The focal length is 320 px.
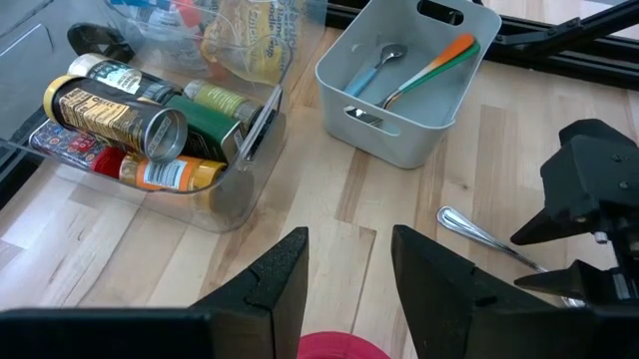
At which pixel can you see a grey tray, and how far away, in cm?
(431, 106), 38.4 cm

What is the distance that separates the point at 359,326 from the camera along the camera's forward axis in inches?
10.69

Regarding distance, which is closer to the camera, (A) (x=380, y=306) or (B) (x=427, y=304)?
(B) (x=427, y=304)

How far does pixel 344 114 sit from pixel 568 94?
11.90 inches

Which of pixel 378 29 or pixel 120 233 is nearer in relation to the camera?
pixel 120 233

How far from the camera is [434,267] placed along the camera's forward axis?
0.07 meters

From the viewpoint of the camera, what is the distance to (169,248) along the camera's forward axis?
11.85 inches

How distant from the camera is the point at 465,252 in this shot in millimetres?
303

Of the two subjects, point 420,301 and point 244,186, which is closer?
point 420,301

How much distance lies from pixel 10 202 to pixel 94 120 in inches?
6.19

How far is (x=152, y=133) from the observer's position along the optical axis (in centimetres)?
25.5

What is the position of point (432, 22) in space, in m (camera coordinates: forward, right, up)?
(0.395, 0.136, 0.198)

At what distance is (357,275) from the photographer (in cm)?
29.2

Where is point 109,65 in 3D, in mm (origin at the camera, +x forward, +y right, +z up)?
(328, -218, 120)

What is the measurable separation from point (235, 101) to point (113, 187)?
14.7 centimetres

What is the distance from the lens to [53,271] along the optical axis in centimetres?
28.9

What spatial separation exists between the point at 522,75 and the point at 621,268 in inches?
11.80

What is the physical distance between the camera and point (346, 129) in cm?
33.5
